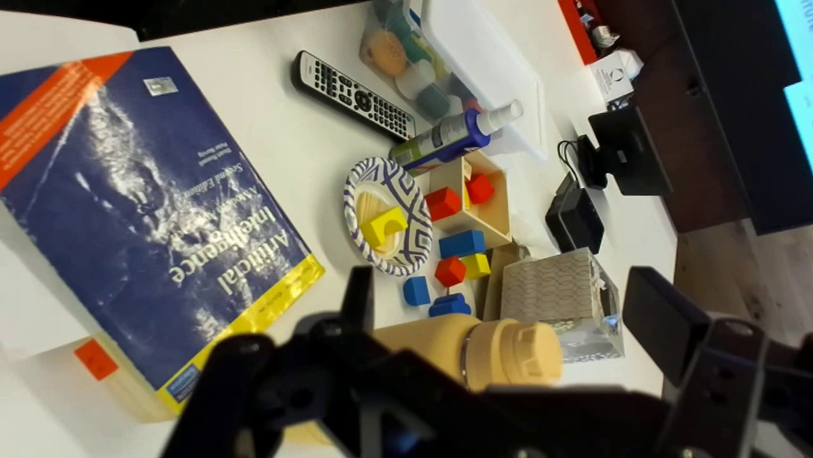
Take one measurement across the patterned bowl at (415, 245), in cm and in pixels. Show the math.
Real span ≈ 15.3 cm
Opposite edges: (371, 157), (404, 276)
Span in the image = √((404 − 371)² + (276 − 157)²) = 123 px
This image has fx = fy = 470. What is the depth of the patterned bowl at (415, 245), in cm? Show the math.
Depth = focal length × real span / span in the image = 470 × 15.3 / 123 = 58.5 cm
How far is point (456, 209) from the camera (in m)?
0.657
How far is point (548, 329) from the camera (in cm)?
33.5
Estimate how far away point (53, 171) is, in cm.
30.8
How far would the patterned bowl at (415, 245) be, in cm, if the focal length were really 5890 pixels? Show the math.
Depth = focal length × real span / span in the image = 5890 × 15.3 / 123 = 732.7 cm
